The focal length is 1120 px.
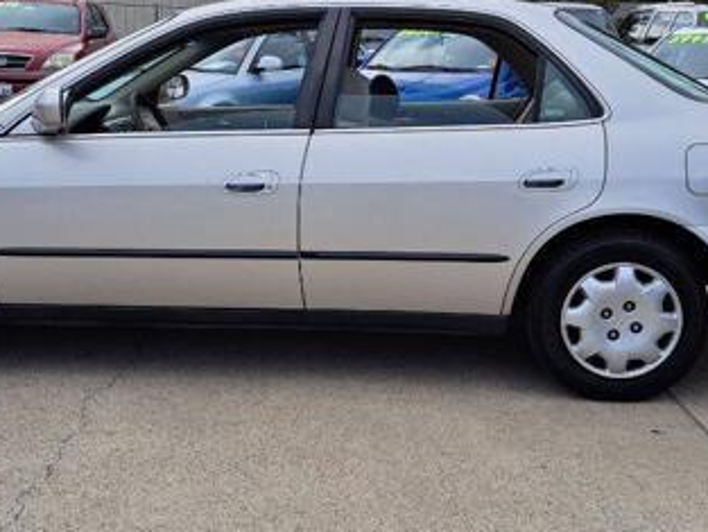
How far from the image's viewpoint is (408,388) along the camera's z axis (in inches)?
187

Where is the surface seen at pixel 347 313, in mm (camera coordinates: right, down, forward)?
(-29, 195, 4611)

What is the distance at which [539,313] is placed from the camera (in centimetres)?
454

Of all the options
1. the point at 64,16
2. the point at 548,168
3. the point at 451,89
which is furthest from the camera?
the point at 64,16

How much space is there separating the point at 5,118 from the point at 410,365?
205 centimetres

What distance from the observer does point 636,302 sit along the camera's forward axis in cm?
450

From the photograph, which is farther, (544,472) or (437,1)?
(437,1)

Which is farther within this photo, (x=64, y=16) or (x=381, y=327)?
(x=64, y=16)

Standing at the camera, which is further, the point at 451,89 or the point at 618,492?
the point at 451,89

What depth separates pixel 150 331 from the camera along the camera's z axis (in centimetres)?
544

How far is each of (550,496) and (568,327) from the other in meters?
0.98

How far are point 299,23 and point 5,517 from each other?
2.31 metres

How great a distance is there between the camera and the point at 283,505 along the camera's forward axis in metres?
3.63

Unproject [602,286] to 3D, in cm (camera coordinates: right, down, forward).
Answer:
(99, 8, 449)

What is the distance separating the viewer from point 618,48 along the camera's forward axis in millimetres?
4738

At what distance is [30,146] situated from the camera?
4590 mm

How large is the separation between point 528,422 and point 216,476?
1275 millimetres

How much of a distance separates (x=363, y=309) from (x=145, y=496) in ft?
4.29

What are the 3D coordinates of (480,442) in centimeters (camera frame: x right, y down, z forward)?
(47, 65, 417)

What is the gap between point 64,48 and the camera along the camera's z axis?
49.6ft

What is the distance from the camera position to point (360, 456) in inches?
159

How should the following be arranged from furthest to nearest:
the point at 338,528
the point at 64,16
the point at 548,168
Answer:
the point at 64,16 → the point at 548,168 → the point at 338,528

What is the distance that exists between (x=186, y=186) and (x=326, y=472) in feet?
4.33
